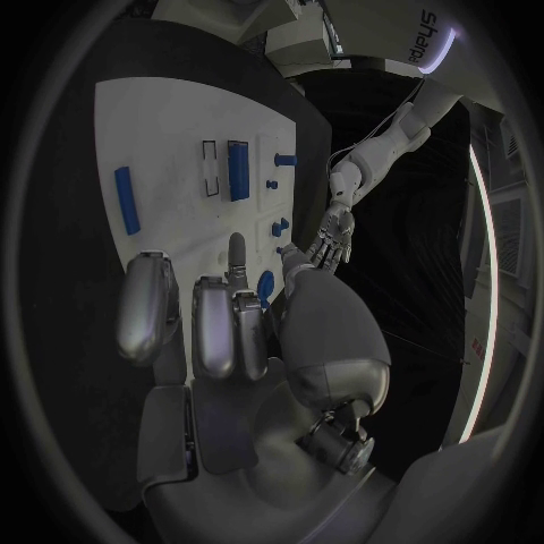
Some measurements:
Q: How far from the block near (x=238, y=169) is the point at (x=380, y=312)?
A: About 100.0cm apart.
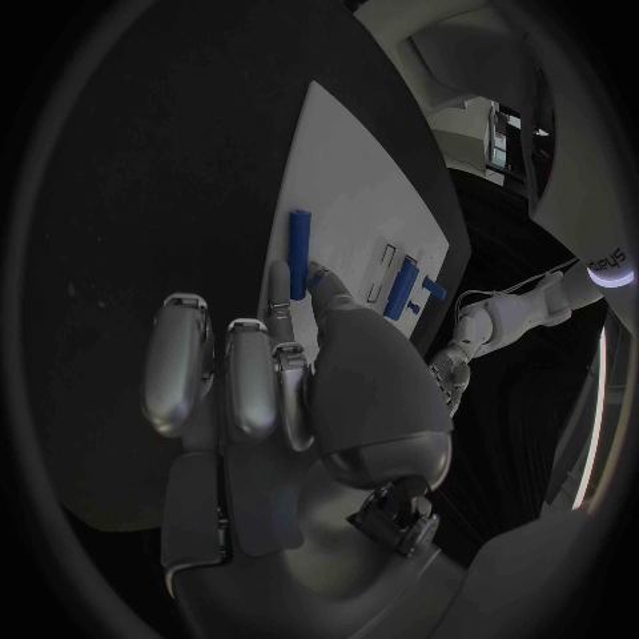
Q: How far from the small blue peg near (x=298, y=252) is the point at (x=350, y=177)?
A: About 6.6cm apart.
